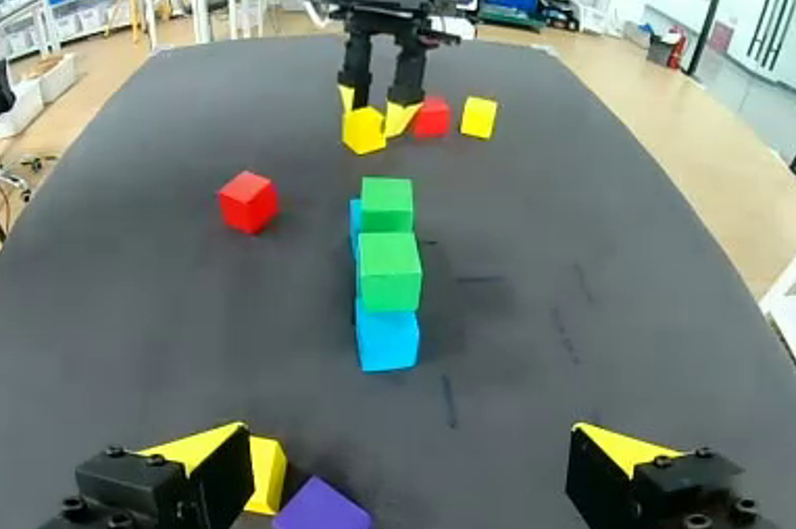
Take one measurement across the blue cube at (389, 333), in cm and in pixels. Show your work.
Real size ≈ 3.1 cm
Edge pixels: (356, 336), (417, 331)
Size in pixels = √((417 - 356)² + (336 - 331)²) = 61 px
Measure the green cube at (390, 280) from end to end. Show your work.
Real size ≈ 4.0 cm
Edge pixels: (390, 234), (390, 311)
Size in pixels = 311 - 234 = 77 px
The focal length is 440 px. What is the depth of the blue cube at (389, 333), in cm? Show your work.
Depth = focal length · real size / size in pixels = 440 · 3.1 / 61 = 22.4 cm
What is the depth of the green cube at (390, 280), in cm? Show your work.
Depth = focal length · real size / size in pixels = 440 · 4.0 / 77 = 22.9 cm
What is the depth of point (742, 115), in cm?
296.7
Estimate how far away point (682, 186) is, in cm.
191.0
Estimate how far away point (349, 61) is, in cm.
36.0
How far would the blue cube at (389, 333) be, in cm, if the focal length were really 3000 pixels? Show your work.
Depth = focal length · real size / size in pixels = 3000 · 3.1 / 61 = 152.5 cm
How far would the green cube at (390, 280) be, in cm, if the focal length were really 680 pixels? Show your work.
Depth = focal length · real size / size in pixels = 680 · 4.0 / 77 = 35.3 cm
